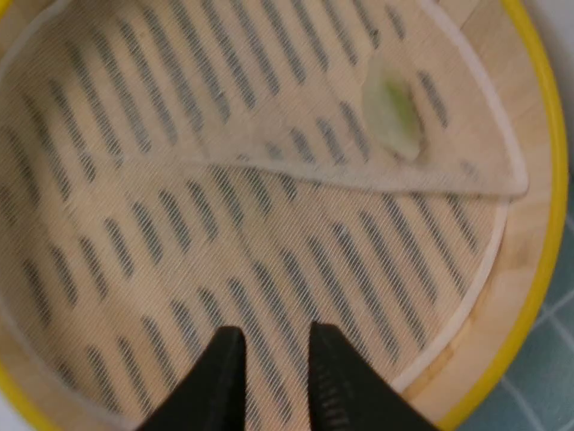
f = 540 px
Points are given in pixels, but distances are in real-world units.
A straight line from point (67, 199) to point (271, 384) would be 127 millimeters long.
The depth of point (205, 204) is 257 millimeters.
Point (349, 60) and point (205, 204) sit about 102 millimeters from each other.
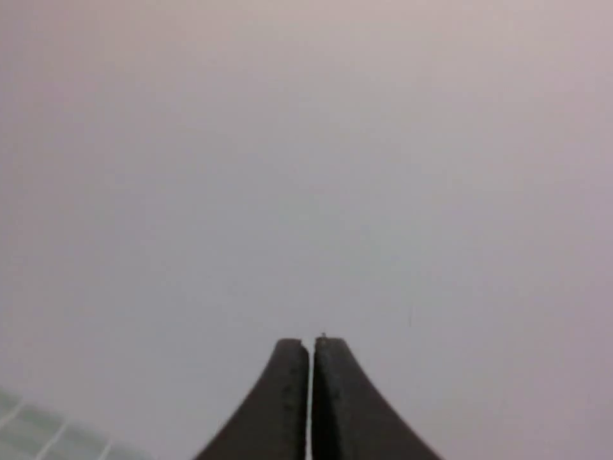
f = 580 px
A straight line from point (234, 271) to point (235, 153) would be 116 millimeters long.
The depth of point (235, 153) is 534 millimeters.
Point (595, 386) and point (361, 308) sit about 242 millimeters from each other.
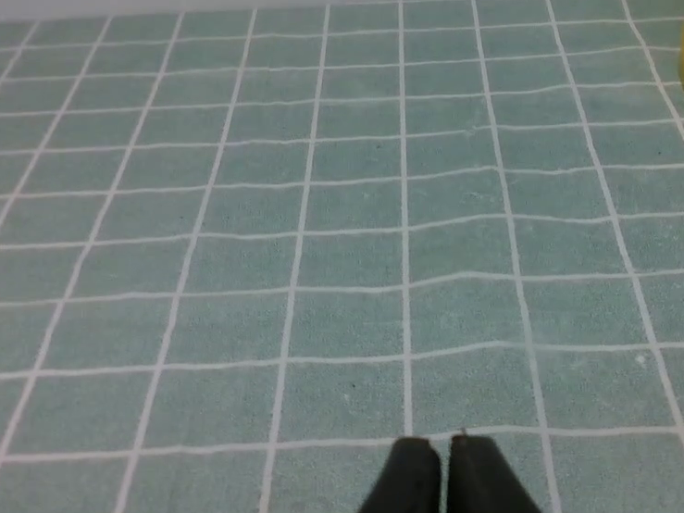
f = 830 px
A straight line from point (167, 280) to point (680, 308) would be 210 millimeters long.
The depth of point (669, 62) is 465 millimeters.
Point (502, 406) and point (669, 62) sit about 274 millimeters from each other.
